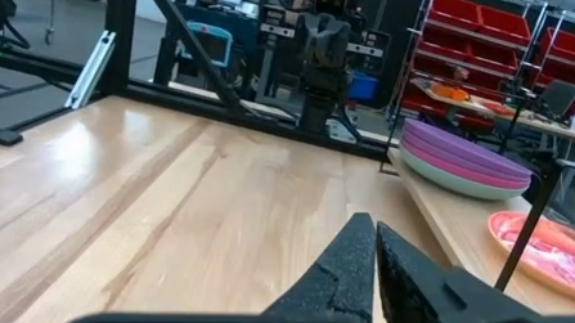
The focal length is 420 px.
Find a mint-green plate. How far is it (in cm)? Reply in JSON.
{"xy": [461, 185], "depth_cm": 53.3}
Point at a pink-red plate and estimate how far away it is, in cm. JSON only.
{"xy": [573, 264], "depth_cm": 43.5}
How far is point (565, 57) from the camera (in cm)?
400.9
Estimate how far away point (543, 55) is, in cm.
400.1
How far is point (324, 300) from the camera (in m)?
0.062
